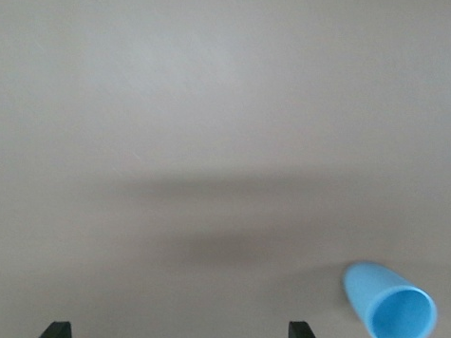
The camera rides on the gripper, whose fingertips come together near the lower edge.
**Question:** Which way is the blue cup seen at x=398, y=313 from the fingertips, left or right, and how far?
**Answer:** Right: 10.0 in.

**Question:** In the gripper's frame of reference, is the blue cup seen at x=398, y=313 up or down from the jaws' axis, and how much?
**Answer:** Down: 4.7 in.

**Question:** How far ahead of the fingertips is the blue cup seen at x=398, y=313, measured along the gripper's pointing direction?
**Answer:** 11.4 in.

